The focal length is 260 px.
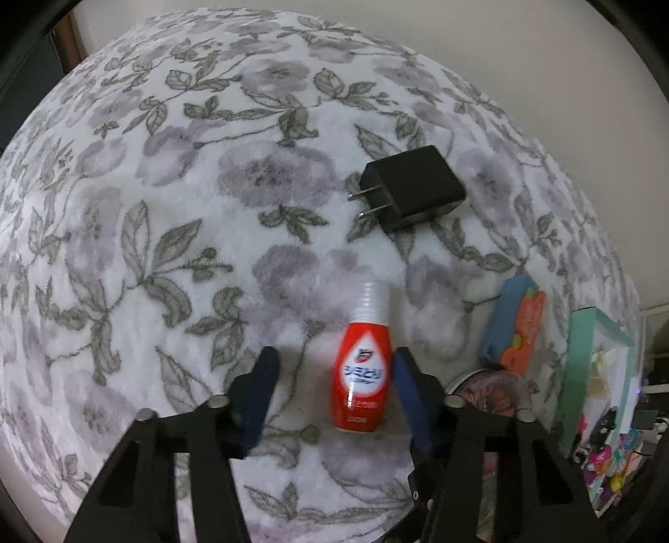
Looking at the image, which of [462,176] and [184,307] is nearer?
[184,307]

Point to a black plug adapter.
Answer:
(412, 194)

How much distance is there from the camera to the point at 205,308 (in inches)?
4.91

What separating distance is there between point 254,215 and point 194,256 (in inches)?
1.64

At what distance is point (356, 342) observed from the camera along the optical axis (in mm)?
120

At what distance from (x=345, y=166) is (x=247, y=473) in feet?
0.650

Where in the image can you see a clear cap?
(372, 303)

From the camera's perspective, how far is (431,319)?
147mm

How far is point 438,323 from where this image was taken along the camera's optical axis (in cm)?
14.7

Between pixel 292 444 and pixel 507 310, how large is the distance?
0.154m

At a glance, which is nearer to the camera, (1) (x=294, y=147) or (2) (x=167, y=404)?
(2) (x=167, y=404)

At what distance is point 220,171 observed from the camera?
14.2 centimetres

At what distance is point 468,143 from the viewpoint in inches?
6.89

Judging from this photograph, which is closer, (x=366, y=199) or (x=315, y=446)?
(x=315, y=446)

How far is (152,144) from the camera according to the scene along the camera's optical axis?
137mm

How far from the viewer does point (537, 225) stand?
18.5cm

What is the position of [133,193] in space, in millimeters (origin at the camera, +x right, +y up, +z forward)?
(-137, 64, 127)

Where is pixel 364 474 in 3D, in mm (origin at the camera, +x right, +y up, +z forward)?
(18, -110, 121)

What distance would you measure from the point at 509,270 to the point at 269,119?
216 mm
